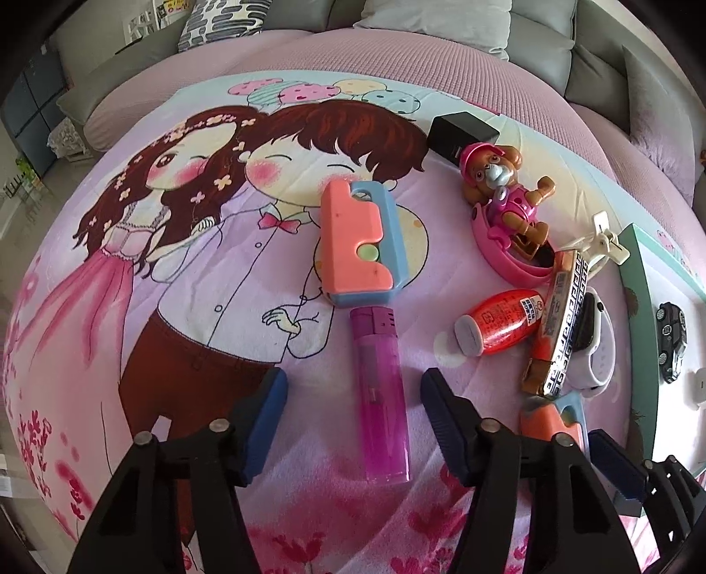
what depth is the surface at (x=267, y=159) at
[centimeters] about 16.9cm
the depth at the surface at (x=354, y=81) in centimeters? about 23.4cm
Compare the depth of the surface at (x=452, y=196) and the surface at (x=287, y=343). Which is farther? the surface at (x=452, y=196)
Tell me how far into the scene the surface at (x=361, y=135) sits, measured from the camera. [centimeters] about 18.0cm
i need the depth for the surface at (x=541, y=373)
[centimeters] about 10.4cm
